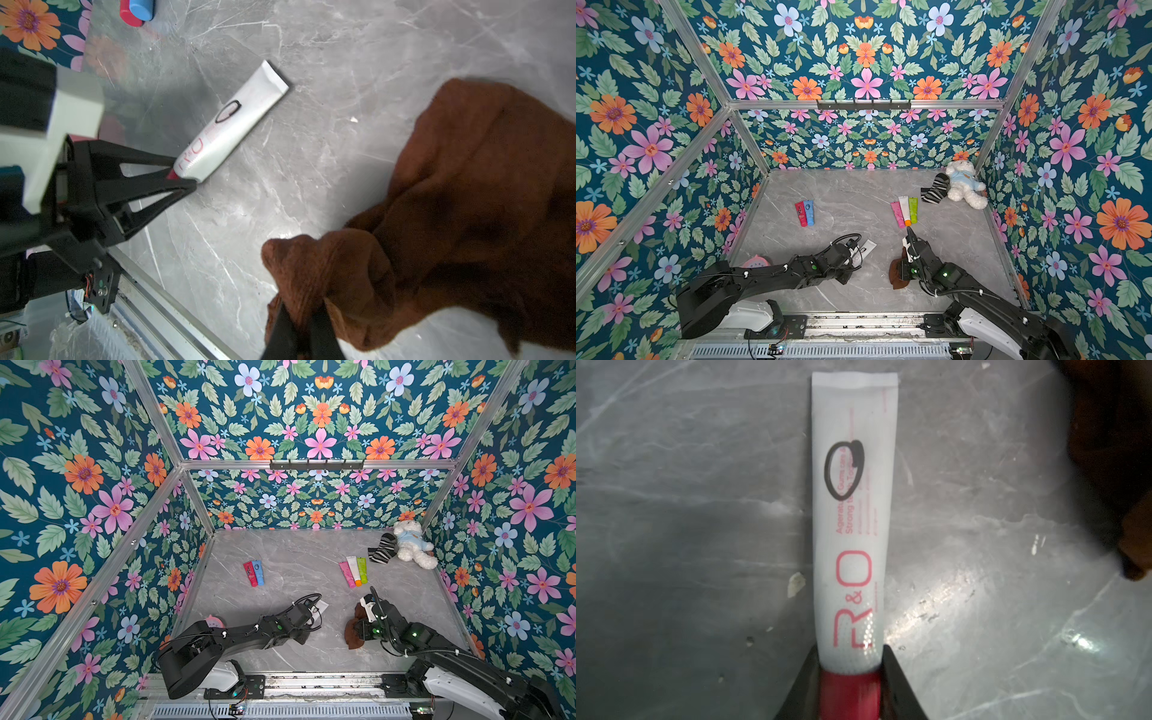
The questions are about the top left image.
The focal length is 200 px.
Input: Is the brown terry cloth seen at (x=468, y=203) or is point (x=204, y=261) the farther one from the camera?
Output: Point (x=204, y=261) is the more distant one.
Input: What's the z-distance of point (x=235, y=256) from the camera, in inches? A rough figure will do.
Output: Close to 8 in.
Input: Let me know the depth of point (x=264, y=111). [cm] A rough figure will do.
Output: Estimated at 20 cm.
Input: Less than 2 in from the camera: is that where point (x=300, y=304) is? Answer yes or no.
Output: no
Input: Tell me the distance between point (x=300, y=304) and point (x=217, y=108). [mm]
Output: About 233 mm.
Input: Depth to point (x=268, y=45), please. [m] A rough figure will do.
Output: The depth is 0.21 m.
